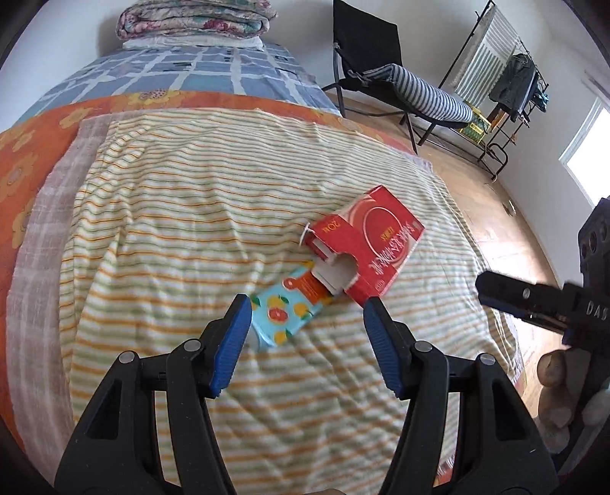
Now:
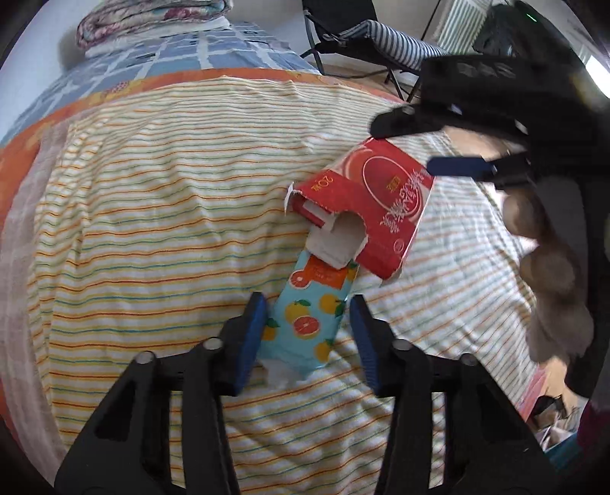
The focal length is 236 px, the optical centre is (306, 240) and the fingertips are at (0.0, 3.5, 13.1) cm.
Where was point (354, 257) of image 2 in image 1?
[345, 288]
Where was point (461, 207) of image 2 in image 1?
[446, 256]
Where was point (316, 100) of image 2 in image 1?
[333, 145]
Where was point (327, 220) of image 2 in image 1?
[330, 256]
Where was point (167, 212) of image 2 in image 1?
[204, 227]
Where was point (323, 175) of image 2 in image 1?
[332, 219]
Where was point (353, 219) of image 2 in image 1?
[349, 259]
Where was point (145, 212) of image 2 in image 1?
[185, 223]
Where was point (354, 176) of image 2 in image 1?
[356, 224]
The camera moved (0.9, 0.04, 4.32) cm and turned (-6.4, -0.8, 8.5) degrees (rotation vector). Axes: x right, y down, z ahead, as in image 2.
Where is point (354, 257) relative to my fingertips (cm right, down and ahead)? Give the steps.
In image 1: (345, 288)
Lens distortion: small
Without the rotation = (345, 288) rotated by (6.4, 0.8, -8.5) degrees = (352, 255)
Disparity in x = 352 - 354 = -2 px, too small to triangulate
Depth by eye: about 12.8 cm
Right of the camera = (x - centre x) * depth / focal length = (354 - 306) * 12.8 / 236 = 2.6 cm
Down from the camera = (y - centre y) * depth / focal length = (257 - 240) * 12.8 / 236 = 0.9 cm
Offset = (right, down, depth) - fingertips = (2.6, 0.9, 12.8) - (0.0, 3.5, 13.1) = (2.6, -2.6, -0.3) cm
Would the fingertips close on that exact spot? no
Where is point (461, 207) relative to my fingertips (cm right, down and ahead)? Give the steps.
In image 1: (446, 256)
Lens distortion: too large to triangulate
Depth by eye: about 23.2 cm
Right of the camera: about 18.4 cm
Down from the camera: about -3.9 cm
Offset = (right, down, depth) - fingertips = (18.4, -3.9, 23.2) - (0.0, 3.5, 13.1) = (18.4, -7.4, 10.1) cm
Would the fingertips close on that exact spot? no
